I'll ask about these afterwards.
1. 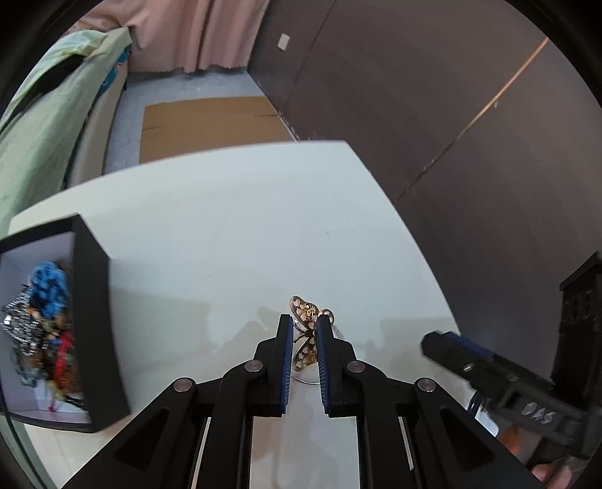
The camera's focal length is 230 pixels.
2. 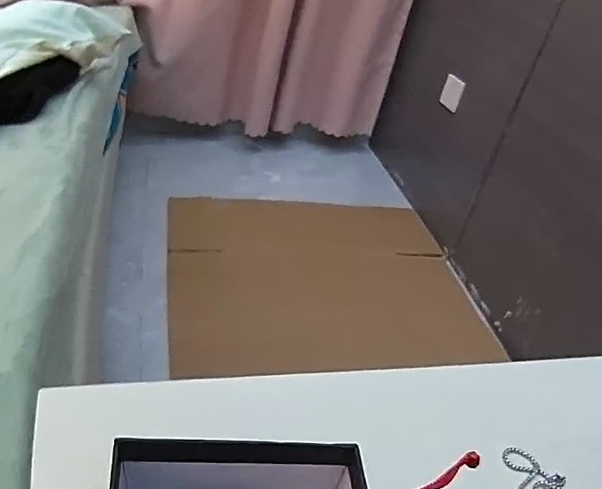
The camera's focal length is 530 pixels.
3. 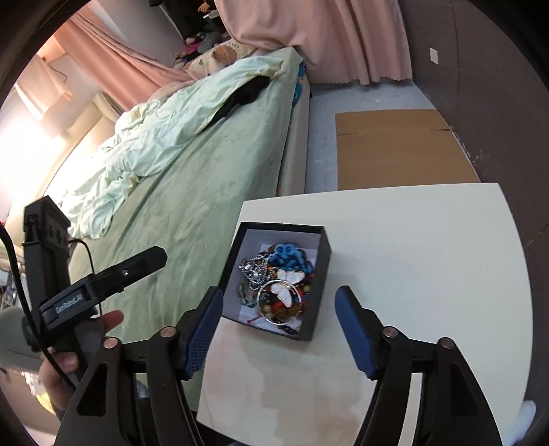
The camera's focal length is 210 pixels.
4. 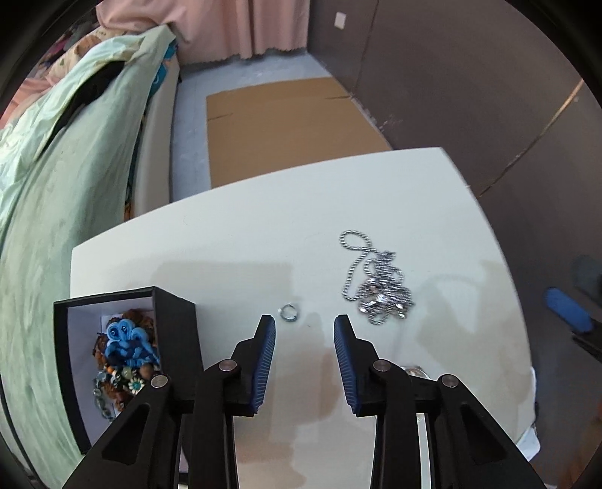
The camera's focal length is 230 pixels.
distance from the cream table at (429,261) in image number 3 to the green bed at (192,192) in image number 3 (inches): 18
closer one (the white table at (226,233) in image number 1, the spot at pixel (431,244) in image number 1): white table at (226,233) in image number 1
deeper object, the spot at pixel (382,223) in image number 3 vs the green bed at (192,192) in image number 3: green bed at (192,192) in image number 3
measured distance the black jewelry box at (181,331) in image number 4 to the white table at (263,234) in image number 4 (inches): 4
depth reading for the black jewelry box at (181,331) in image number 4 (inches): 5
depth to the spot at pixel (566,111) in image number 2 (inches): 37
